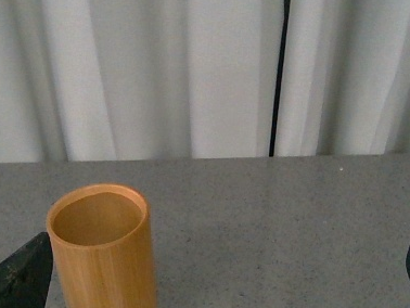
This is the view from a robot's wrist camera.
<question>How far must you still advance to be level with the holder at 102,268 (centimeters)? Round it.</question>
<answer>15 cm</answer>
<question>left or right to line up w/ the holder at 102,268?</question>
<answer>left</answer>
